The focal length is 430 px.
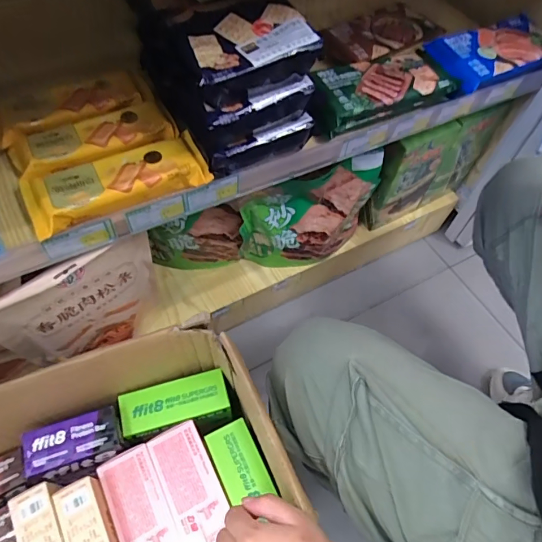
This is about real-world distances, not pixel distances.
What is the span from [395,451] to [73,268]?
413 mm

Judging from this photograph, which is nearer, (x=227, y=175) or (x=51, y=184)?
(x=51, y=184)

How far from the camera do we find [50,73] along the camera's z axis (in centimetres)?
63.6

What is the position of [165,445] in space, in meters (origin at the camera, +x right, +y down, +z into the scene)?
(-0.129, 0.213, 0.517)

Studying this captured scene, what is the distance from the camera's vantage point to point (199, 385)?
1.857 ft

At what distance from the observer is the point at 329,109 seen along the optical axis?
55.3cm

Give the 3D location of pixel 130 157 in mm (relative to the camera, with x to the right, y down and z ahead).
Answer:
(-168, -135, 505)

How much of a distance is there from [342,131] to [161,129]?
242mm

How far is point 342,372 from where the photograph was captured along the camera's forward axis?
485 millimetres

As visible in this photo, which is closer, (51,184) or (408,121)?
(51,184)

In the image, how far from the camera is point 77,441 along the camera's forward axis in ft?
1.653

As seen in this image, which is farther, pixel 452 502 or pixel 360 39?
pixel 360 39

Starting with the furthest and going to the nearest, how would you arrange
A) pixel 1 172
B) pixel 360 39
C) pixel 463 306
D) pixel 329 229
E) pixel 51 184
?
pixel 463 306 > pixel 329 229 > pixel 360 39 > pixel 1 172 > pixel 51 184

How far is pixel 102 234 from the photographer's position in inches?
19.32

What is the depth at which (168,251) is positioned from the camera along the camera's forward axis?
0.798m

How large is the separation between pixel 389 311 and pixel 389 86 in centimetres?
54.5

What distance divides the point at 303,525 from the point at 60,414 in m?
0.339

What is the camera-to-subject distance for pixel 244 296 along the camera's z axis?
834 millimetres

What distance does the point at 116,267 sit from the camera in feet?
1.933

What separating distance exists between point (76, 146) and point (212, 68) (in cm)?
20.1

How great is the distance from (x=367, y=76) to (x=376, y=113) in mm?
54

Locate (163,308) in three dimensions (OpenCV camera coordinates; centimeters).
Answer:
(-20.4, 7.1, 80.6)

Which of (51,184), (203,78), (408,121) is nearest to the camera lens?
(203,78)
